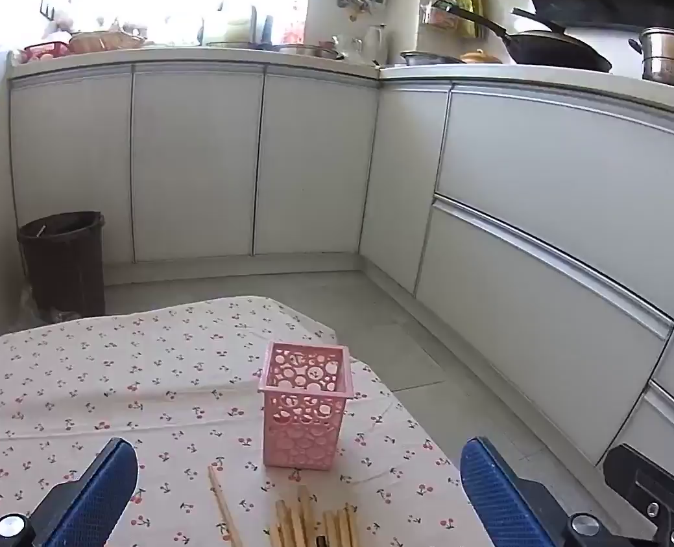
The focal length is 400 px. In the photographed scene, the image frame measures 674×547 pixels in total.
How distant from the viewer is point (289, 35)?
1.60m

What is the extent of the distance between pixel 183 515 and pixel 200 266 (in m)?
1.11

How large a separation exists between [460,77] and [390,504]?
0.98 metres

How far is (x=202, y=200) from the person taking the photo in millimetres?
1215

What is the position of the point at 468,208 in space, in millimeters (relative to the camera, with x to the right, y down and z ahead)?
(331, -170, 966)

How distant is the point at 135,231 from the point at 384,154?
849mm

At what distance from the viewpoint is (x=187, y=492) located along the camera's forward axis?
11.81 inches

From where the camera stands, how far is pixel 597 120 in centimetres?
59.8

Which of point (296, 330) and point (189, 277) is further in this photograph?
point (189, 277)

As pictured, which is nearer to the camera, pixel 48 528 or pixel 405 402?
pixel 48 528

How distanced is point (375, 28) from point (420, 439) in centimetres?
179.7

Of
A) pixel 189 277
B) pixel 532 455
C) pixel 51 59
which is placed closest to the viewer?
pixel 532 455

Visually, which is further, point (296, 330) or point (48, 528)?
point (296, 330)

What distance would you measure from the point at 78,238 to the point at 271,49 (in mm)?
989

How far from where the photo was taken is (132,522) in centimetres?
25.5

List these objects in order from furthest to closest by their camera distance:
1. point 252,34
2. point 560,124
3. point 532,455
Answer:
point 252,34 > point 532,455 > point 560,124

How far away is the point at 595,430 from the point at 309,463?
60.4 centimetres

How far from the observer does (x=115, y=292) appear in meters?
1.17

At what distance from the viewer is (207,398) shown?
41.8cm

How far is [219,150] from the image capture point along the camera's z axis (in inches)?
46.21

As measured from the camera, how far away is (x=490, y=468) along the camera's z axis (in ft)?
0.29

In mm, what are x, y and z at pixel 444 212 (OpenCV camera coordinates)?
(290, -171, 1057)

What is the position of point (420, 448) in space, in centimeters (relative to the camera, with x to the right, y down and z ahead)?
(9.3, 18.4, 39.5)
